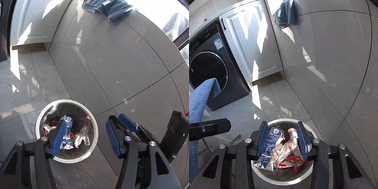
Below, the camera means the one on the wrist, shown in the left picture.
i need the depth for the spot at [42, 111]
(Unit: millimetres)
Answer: 269
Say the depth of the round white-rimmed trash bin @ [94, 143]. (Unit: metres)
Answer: 0.324
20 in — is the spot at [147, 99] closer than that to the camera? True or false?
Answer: true
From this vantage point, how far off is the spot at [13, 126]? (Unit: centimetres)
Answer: 33.7
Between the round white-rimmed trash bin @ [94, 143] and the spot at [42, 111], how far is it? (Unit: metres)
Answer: 0.238
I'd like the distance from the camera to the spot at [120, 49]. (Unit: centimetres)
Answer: 31.9
